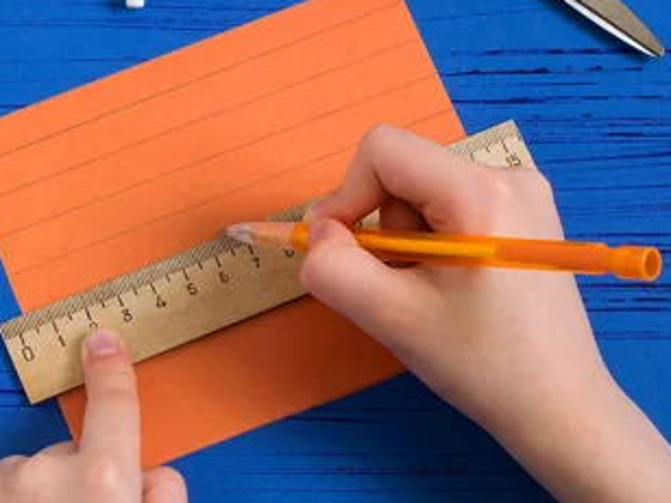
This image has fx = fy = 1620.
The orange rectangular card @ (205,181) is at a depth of 492 mm.
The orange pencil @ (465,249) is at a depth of 410 mm.
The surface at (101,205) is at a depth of 490 mm.
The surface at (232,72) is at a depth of 496 mm.
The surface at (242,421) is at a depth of 484 mm.
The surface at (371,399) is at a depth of 488 mm.
